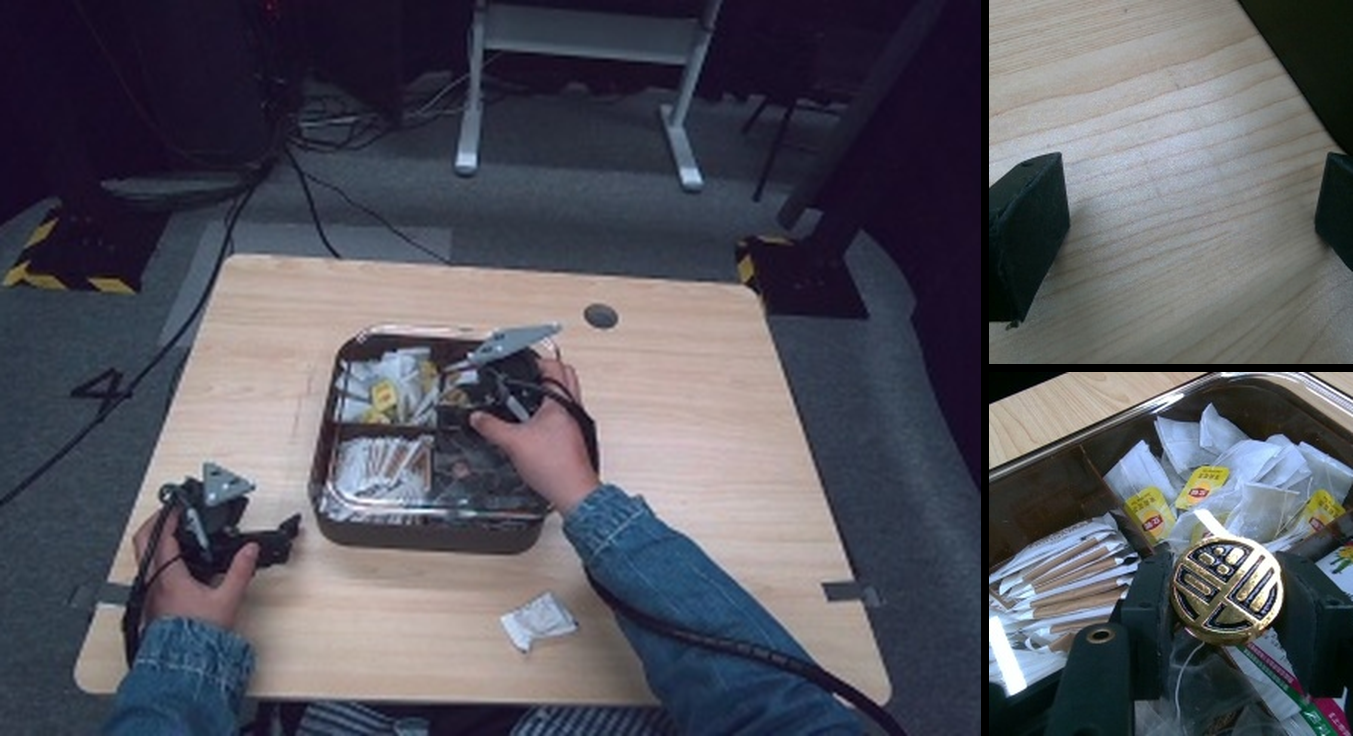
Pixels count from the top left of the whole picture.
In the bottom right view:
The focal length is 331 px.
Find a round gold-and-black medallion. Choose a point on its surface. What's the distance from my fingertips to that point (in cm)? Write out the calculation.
Where the fingertips would meet: at (1220, 573), depth ≈ 11.2 cm
Round gold-and-black medallion: at (1226, 591), depth ≈ 8.9 cm
Ahead = object depth - fingertip depth = 8.9 - 11.2 = -2.3 cm
Right of the fingertips ≈ 0.0 cm
Down from the fingertips ≈ 0.4 cm
Total distance = √(ahead² + right² + down²) = √((-2.3)² + 0.0² + 0.4²) = 2.3 cm
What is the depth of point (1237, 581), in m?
0.09
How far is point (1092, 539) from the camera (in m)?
0.18
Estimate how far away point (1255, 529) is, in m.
0.18
